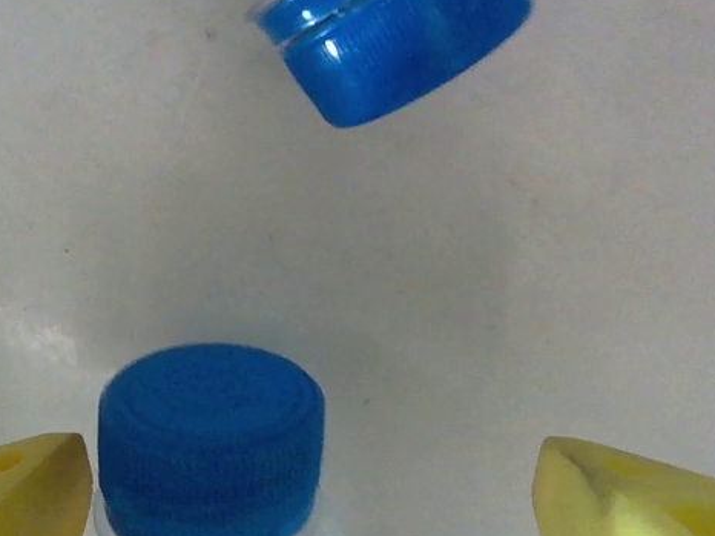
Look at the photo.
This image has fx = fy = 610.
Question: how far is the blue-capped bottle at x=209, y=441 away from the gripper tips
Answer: 0.7 in

